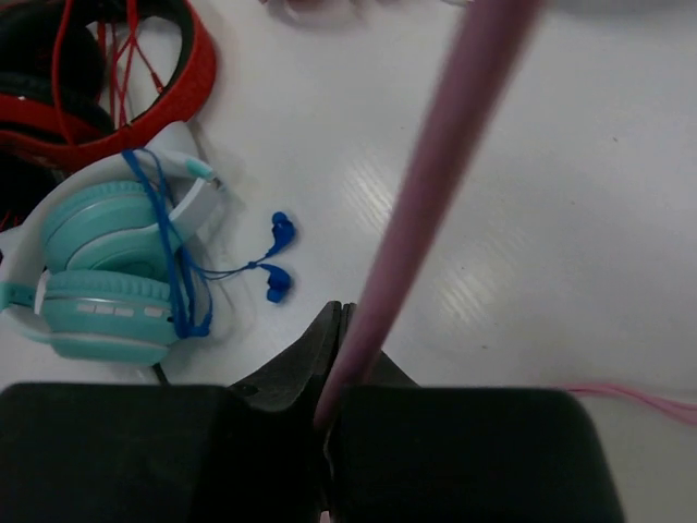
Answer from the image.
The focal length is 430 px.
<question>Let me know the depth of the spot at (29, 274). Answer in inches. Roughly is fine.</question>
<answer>I'd say 12 inches.</answer>
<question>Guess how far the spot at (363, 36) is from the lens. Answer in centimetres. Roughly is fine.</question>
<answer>34 centimetres.</answer>
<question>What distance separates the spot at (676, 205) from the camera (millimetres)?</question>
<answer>243 millimetres.</answer>
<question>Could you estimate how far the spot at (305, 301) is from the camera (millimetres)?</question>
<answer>It's 290 millimetres away.</answer>
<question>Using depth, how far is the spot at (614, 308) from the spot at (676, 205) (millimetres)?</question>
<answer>Around 71 millimetres.</answer>
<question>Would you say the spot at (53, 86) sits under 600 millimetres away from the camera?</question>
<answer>Yes</answer>
